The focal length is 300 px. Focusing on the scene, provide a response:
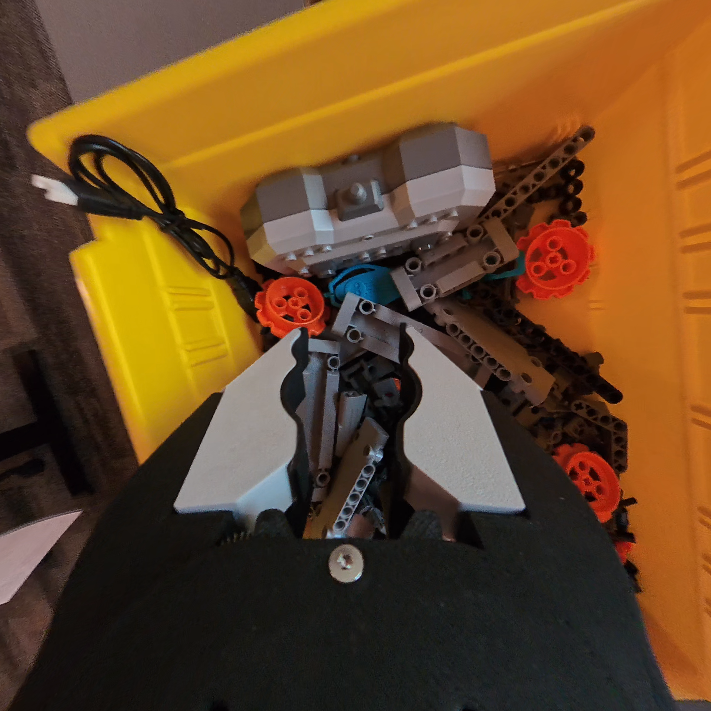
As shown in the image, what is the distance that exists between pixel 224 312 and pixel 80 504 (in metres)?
1.511

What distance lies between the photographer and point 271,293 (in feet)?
0.512

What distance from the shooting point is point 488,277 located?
0.494 feet

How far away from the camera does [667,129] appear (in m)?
0.110

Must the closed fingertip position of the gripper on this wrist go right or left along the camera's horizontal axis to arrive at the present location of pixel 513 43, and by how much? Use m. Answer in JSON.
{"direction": "right", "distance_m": 0.047}

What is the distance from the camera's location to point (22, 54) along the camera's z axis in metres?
0.889

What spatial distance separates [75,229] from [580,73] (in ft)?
4.375

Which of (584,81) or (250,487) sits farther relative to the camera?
(584,81)

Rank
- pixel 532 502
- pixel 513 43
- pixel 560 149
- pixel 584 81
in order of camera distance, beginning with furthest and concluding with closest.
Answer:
1. pixel 560 149
2. pixel 584 81
3. pixel 513 43
4. pixel 532 502

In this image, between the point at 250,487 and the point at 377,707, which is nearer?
the point at 377,707

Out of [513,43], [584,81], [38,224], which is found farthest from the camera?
[38,224]

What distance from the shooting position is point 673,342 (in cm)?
12.5

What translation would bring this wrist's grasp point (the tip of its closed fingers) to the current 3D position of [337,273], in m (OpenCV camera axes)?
(-0.009, -0.030, 0.010)

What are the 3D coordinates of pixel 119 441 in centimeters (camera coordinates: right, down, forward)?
(-84.7, 31.0, 106.9)

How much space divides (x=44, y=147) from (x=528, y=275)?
0.627 ft

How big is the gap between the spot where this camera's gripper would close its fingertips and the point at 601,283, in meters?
0.129

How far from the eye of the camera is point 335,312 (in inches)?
6.45

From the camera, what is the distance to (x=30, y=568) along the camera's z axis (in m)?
0.897

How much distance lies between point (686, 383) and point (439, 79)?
0.151 meters

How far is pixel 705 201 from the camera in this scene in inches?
4.07

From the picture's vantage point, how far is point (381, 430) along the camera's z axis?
0.507 ft

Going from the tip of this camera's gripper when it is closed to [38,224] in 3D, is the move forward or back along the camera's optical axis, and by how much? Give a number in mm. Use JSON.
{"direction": "forward", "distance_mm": 818}

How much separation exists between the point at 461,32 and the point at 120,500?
144 mm

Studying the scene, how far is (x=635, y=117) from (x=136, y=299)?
0.204 meters

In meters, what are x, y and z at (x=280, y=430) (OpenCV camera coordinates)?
(-0.020, 0.020, 0.080)

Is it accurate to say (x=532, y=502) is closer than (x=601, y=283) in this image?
Yes

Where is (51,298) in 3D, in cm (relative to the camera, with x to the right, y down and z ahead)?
(-102.8, -19.3, 100.8)
